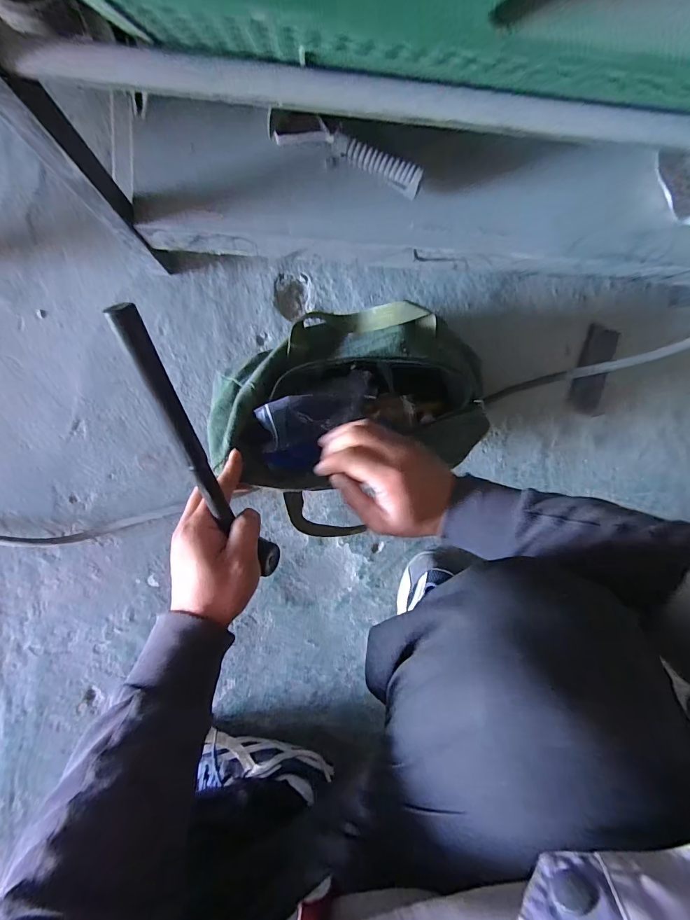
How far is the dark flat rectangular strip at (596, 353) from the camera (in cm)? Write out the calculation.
Opposite edges: (606, 327), (579, 413)
Real span ≈ 13.2 cm
Span in pixels = √((606 − 579)² + (413 − 327)²) = 90 px
Focal length ≈ 390 px
Distance = focal length × real span / span in pixels = 390 × 13.2 / 90 = 57.2 cm
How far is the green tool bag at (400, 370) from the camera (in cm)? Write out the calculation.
Opposite edges: (247, 487), (452, 330)
Real span ≈ 31.1 cm
Span in pixels = √((452 − 247)² + (487 − 330)²) = 258 px
Distance = focal length × real span / span in pixels = 390 × 31.1 / 258 = 47.0 cm
